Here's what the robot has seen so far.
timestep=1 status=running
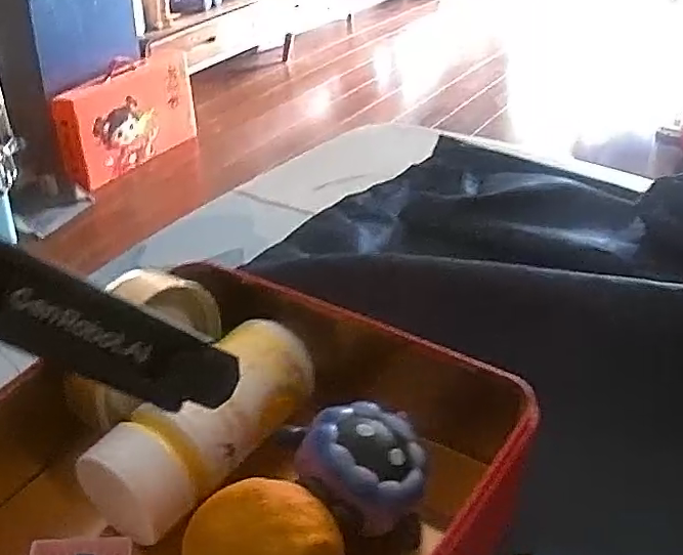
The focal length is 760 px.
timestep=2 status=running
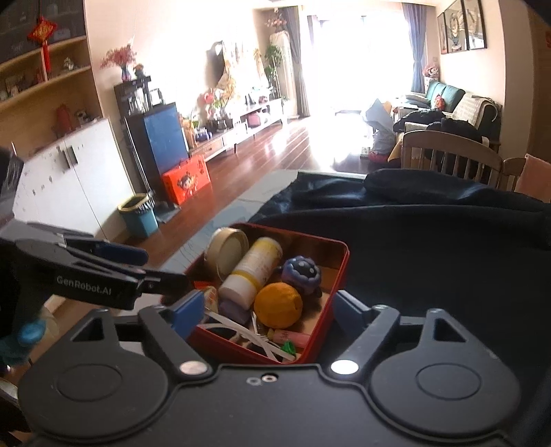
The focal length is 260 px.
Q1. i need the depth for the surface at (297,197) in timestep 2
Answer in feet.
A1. 1.7 ft

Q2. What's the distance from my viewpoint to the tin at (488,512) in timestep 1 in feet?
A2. 0.8 ft

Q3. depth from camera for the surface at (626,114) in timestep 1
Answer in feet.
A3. 9.5 ft

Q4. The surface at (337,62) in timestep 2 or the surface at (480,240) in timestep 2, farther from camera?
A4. the surface at (337,62) in timestep 2

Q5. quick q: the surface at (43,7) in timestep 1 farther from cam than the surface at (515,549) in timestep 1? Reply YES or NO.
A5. YES

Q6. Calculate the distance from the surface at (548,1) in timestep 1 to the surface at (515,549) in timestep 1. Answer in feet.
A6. 15.0 ft

